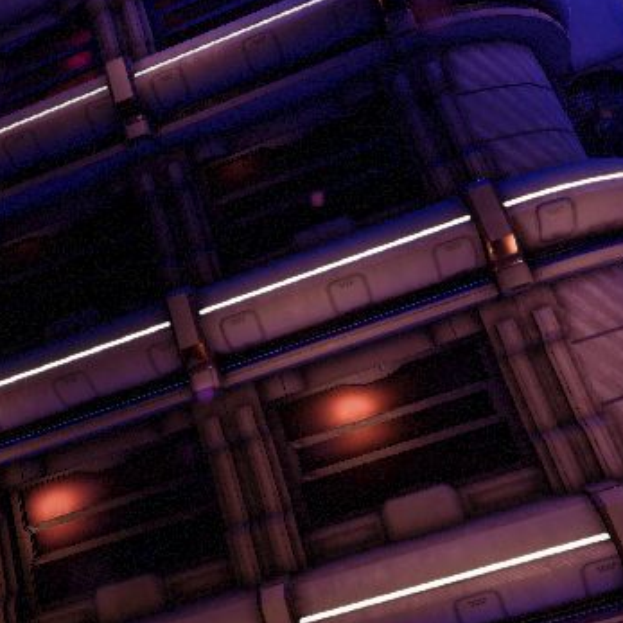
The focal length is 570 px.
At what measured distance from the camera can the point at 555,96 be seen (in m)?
11.8

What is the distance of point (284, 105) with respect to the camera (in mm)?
10567

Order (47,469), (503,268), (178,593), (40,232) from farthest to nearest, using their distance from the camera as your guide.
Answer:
(40,232) → (47,469) → (178,593) → (503,268)

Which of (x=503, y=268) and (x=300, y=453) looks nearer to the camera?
(x=503, y=268)

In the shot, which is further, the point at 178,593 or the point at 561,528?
the point at 178,593

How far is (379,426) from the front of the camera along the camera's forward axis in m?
9.82

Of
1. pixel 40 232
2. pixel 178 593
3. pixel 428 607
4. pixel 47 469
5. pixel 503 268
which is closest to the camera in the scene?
pixel 428 607

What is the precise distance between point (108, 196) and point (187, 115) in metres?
2.28

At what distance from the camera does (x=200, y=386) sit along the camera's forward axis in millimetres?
9076

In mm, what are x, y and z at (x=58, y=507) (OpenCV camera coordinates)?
(-4601, 3506, 10259)

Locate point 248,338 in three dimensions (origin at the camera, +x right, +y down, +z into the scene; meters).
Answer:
(-1.04, 0.41, 9.23)

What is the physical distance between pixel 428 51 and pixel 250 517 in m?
8.69

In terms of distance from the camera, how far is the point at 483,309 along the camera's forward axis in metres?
9.45

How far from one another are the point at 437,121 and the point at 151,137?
5.13 meters

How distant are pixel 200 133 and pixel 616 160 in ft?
23.5

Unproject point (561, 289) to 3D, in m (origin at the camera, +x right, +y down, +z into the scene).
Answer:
(4.00, -0.39, 9.62)

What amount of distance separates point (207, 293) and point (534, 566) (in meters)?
6.05

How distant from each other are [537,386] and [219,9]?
9481 millimetres

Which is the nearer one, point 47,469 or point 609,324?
point 609,324

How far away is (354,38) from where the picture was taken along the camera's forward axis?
33.3 feet

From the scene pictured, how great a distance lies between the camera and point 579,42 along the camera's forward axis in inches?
737

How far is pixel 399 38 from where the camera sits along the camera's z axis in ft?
32.0

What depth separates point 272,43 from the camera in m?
9.96
